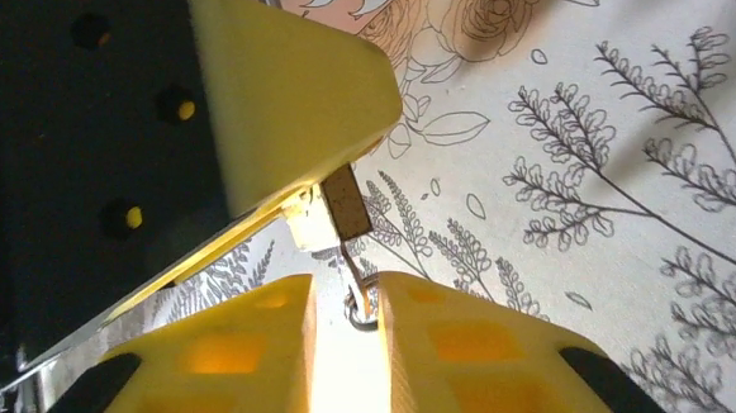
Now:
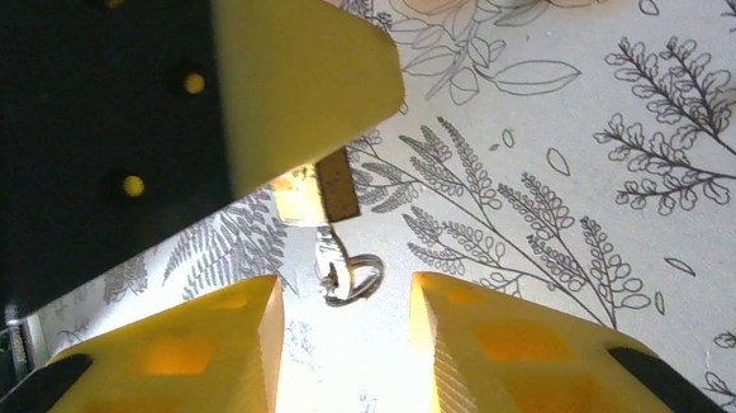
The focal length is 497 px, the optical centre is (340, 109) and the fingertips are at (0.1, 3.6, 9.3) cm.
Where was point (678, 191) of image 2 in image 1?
[572, 227]
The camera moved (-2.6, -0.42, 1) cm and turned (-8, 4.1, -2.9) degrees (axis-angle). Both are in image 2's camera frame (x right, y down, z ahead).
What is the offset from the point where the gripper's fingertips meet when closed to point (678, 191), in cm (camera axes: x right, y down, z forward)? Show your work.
In image 1: (572, 227)
Lens distortion: small
Corrected for the turn = (572, 227) rotated by (8, -4.1, 2.9) degrees = (521, 163)
Disparity in x = 521 - 678 = -157 px
Pixels from centre = 521 - 340 = 181 px
Depth = (focal length * move right - pixels from centre * move ahead) / disparity = (497 * (-2.6) - 181 * 1) / (-157) = (-1292.2 - 181) / (-157) = -1473.2 / (-157) = 9.4 cm
Right of the camera = (x - centre x) * depth / focal length = (678 - 340) * 9.4 / 497 = 6.4 cm
Down from the camera = (y - centre y) * depth / focal length = (191 - 109) * 9.4 / 497 = 1.6 cm
Offset = (right, down, depth) - fingertips = (6.4, 1.6, 9.4) - (0.1, 3.6, 9.3) = (6.3, -2.0, 0.1) cm
Between the fingers? no
